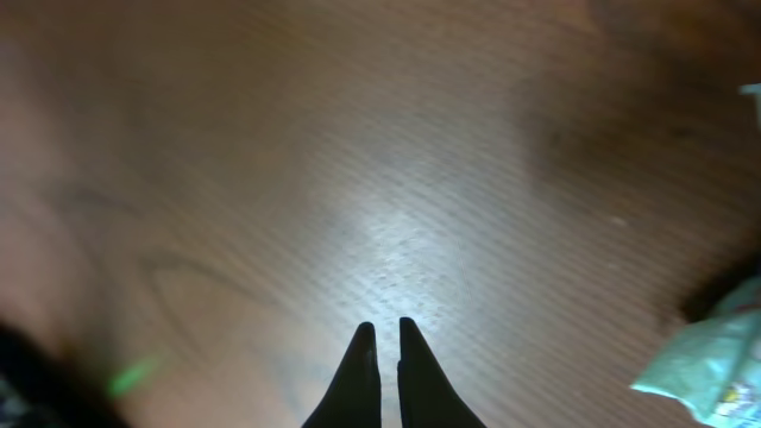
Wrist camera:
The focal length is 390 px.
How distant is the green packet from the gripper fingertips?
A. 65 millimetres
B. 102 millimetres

B.

